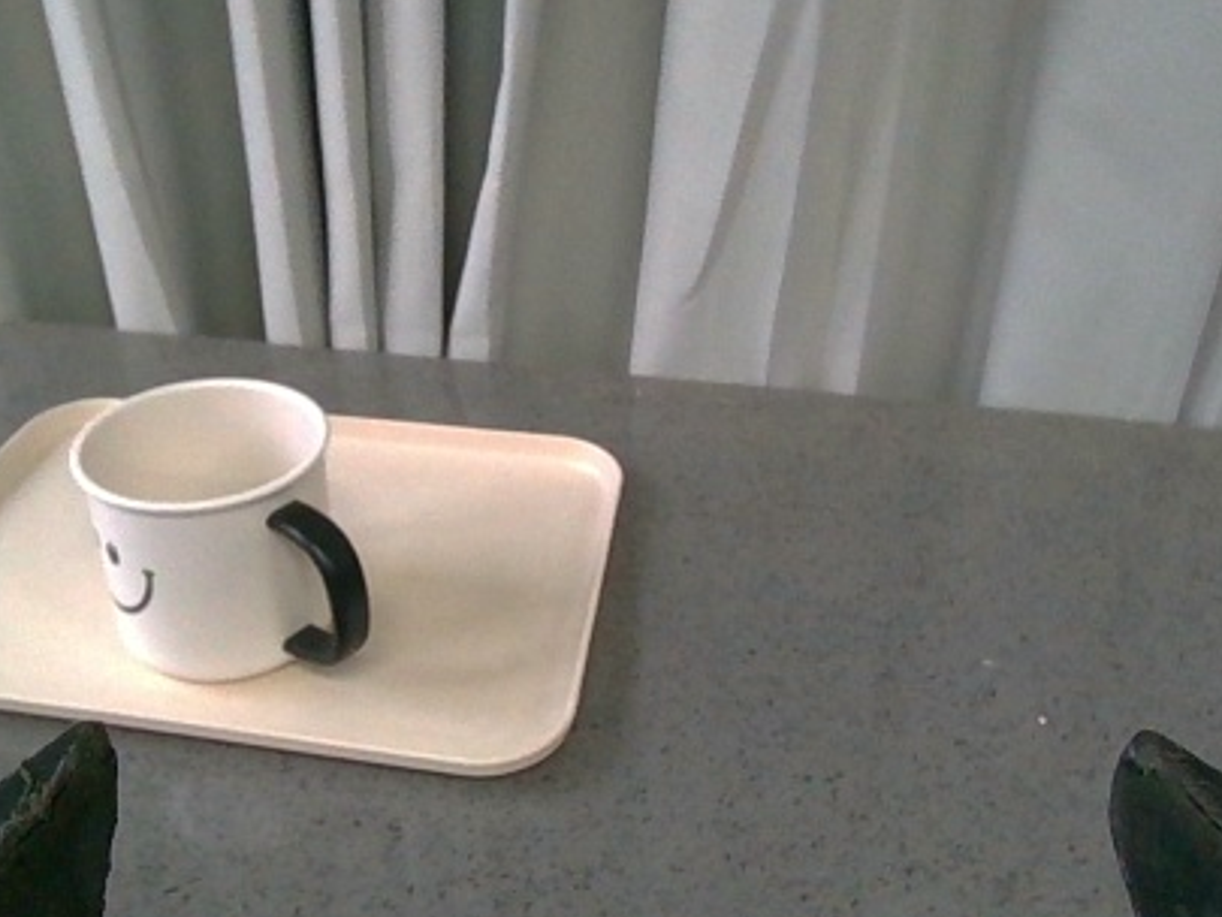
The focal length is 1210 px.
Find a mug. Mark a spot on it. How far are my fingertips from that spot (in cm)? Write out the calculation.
Where the fingertips would meet: at (611, 763), depth ≈ 10.0 cm
Mug: at (264, 571), depth ≈ 43.2 cm
Ahead = object depth - fingertip depth = 43.2 - 10.0 = 33.2 cm
Right of the fingertips ≈ -9.9 cm
Down from the fingertips ≈ 0.5 cm
Straight-line distance = sqrt(ahead^2 + right^2 + down^2) = sqrt(33.2^2 + (-9.9)^2 + 0.5^2) = 34.6 cm
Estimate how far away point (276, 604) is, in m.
0.442
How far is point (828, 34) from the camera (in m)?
0.543
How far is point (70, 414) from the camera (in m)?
0.638
